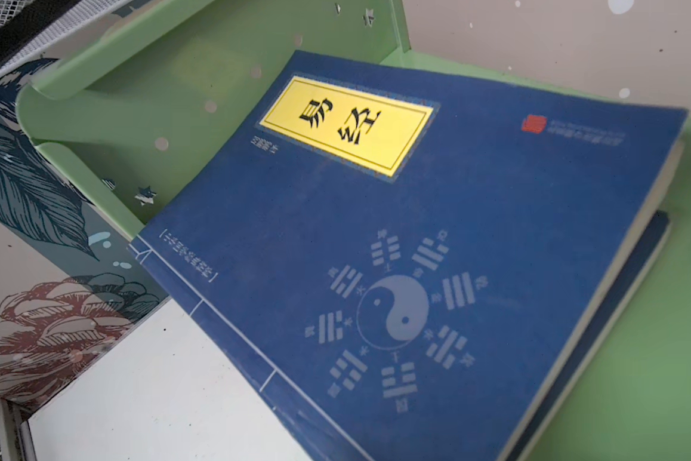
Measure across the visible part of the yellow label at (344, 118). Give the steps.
Physical span ≈ 3.1 cm
Edge pixels: (331, 154), (356, 90)
Span in the image = √((356 − 331)² + (154 − 90)²) = 69 px
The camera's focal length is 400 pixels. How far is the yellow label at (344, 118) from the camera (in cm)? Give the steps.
Distance = focal length × physical span / span in the image = 400 × 3.1 / 69 = 18.0 cm
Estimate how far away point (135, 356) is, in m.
0.56
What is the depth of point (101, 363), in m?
0.57
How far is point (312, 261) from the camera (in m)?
0.15
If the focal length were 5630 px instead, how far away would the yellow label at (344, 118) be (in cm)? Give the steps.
Distance = focal length × physical span / span in the image = 5630 × 3.1 / 69 = 252.9 cm
